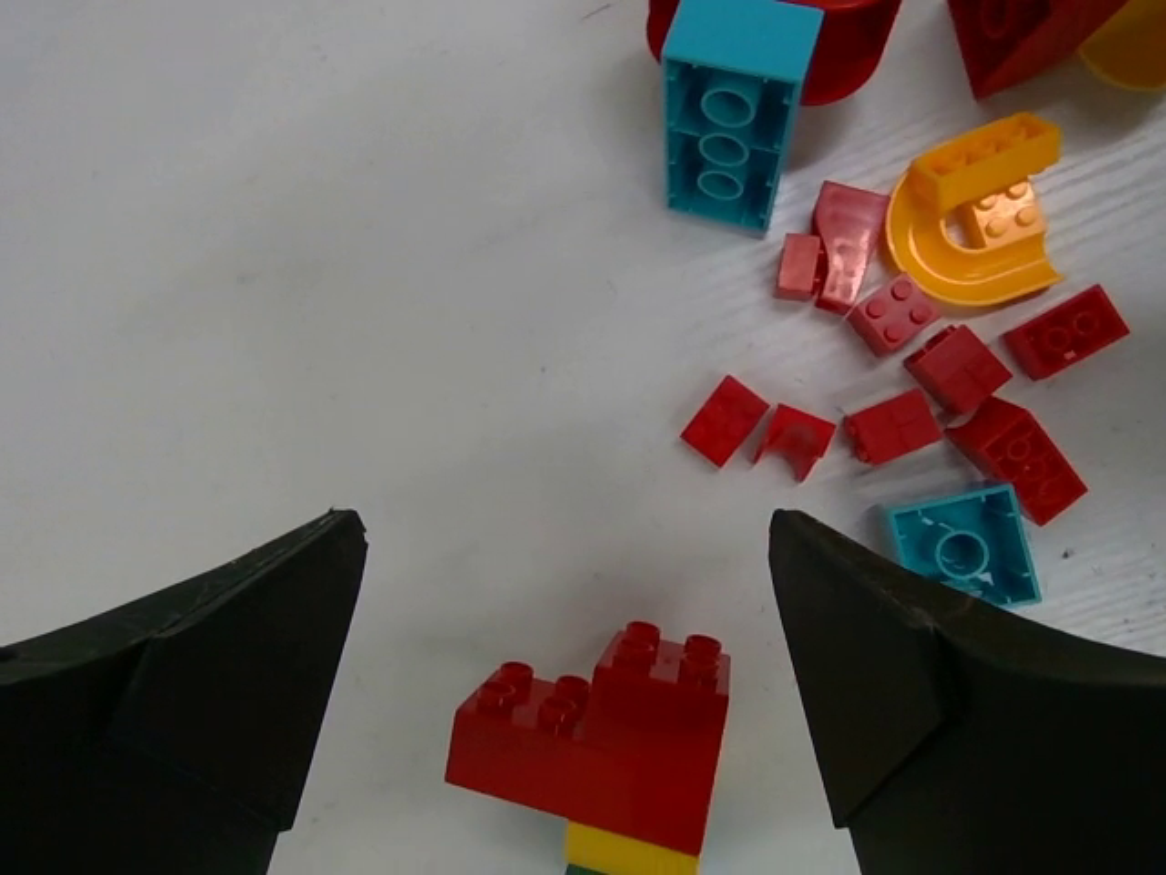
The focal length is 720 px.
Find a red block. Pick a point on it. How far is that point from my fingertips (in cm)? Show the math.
Where the fingertips would meet: at (560, 525), depth ≈ 14.9 cm
Red block: at (1086, 323), depth ≈ 18.9 cm
Ahead = object depth - fingertip depth = 18.9 - 14.9 = 4.0 cm
Right of the fingertips ≈ 13.9 cm
Down from the fingertips ≈ -4.9 cm
Total distance = √(ahead² + right² + down²) = √(4.0² + 13.9² + (-4.9)²) = 15.3 cm
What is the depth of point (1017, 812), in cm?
6.5
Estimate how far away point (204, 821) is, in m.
0.090
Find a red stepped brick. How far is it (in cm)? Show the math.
Position in the image: (1002, 438)
Edges: (977, 412), (1071, 506)
Span in the image = √((1071 - 977)² + (506 - 412)²) = 133 px
True span ≈ 3.5 cm
Distance = focal length × true span / span in the image = 720 × 3.5 / 133 = 18.9 cm
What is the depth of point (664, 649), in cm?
18.3
